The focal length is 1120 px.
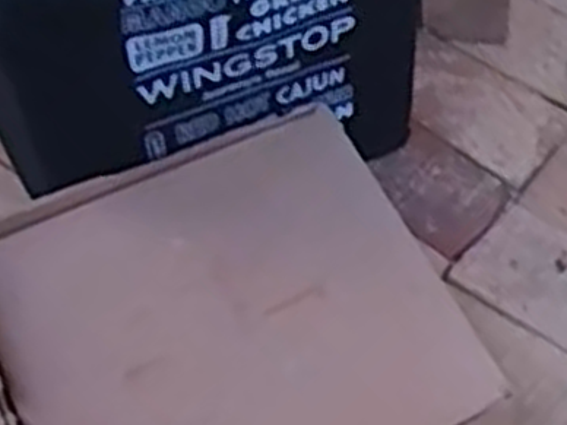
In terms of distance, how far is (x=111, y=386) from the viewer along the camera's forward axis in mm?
664

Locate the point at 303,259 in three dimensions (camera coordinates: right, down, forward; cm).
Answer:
(1.3, 2.9, 69.4)

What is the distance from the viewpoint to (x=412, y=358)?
0.634m

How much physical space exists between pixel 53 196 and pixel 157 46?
0.431 feet

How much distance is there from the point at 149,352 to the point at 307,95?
8.21 inches

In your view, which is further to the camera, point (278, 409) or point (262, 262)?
point (262, 262)

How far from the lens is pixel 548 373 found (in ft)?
2.446

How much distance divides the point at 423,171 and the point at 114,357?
292mm

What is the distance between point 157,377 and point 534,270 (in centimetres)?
28.8

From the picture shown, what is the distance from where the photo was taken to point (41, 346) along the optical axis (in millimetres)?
687

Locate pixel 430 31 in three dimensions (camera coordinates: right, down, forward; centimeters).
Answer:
(12.1, -14.9, 91.9)

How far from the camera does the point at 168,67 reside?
27.13 inches

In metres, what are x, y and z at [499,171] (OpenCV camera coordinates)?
(0.164, -0.031, 0.843)

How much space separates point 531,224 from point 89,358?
0.336m

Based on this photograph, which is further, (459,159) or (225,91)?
(459,159)

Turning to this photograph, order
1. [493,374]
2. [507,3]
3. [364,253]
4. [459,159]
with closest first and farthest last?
[493,374], [364,253], [459,159], [507,3]

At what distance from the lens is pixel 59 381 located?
0.672 meters

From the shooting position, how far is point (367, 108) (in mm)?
806

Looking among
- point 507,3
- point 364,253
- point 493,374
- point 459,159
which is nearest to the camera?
point 493,374

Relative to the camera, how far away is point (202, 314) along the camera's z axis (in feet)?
2.240

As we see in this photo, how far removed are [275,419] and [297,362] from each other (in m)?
0.039

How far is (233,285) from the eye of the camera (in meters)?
0.691

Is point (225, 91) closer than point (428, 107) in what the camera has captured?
Yes
